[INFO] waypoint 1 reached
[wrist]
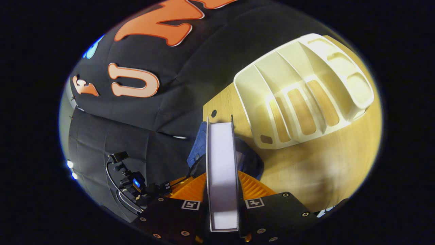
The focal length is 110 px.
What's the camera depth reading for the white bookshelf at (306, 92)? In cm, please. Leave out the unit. 26.6
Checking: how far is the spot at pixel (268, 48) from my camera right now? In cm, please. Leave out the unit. 31.7
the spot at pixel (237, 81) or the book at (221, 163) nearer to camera book at (221, 163)
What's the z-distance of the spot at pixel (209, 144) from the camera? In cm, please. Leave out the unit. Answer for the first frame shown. 13.4
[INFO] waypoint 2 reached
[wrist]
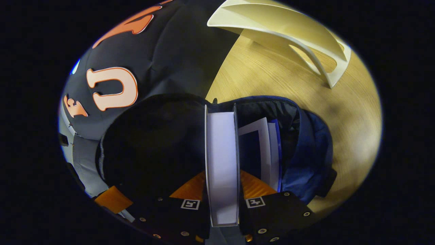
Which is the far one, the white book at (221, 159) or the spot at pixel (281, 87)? spot at pixel (281, 87)
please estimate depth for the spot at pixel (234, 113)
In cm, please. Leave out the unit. 12.9
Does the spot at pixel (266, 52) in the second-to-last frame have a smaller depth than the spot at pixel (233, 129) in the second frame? No
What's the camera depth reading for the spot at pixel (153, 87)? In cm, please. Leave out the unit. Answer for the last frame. 40.8
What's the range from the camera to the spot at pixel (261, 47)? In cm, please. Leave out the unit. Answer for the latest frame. 21.7
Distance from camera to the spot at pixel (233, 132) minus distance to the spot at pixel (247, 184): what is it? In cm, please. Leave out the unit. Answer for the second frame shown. 2.8
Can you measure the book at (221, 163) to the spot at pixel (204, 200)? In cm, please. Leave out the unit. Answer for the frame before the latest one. 5.5
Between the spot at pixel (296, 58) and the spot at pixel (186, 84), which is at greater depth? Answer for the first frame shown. spot at pixel (186, 84)
